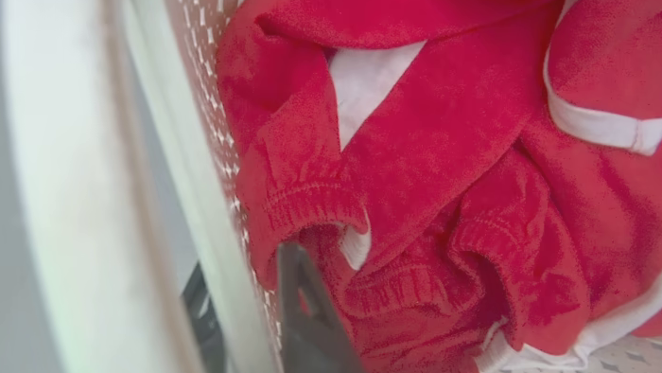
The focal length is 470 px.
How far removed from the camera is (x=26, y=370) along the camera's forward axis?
362mm

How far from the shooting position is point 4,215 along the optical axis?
0.392m

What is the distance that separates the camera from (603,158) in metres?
0.205

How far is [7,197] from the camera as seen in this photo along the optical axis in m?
0.396

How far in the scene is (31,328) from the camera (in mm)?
371

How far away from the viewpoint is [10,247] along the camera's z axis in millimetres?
386

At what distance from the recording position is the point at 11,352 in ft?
1.195

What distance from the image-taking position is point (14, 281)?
379mm
